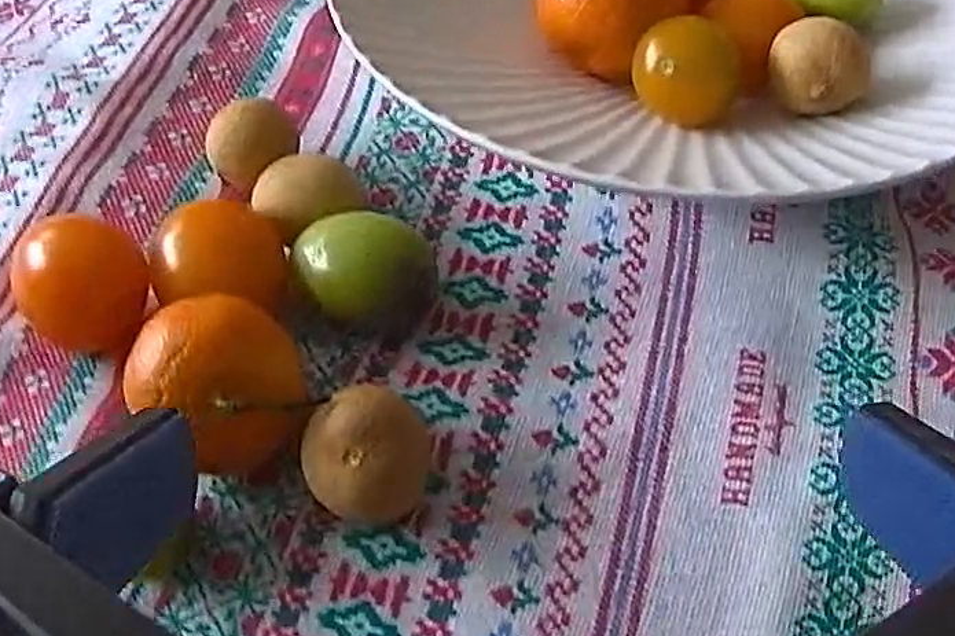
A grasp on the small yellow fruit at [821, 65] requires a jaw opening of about 3 centimetres.
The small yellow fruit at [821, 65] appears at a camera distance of 25 centimetres.
